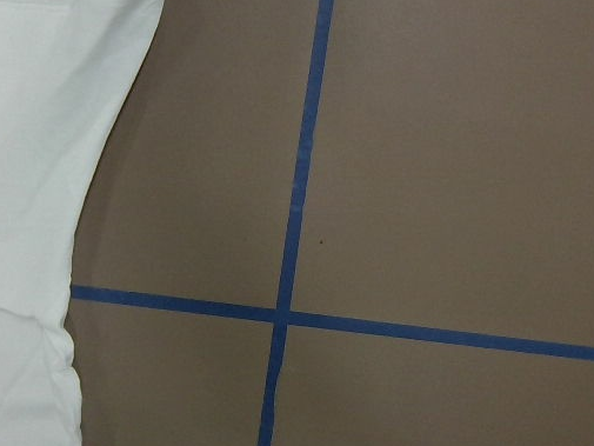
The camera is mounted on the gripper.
Tell me the distance from the viewpoint to pixel <139, 135>.
Answer:
roughly 379 millimeters
Give me the range from the camera to pixel <325, 445>.
Answer:
roughly 395 millimeters
Say the depth of pixel <182, 38>.
Answer:
roughly 374 millimeters
What is the distance between pixel <538, 395> and pixel <139, 135>, measured point to point?
Answer:
roughly 341 millimeters
What distance is pixel <542, 334> from the camera at?
Answer:
roughly 392 millimeters
What's the z-distance of pixel <538, 395> from the camera?
Answer:
roughly 395 millimeters
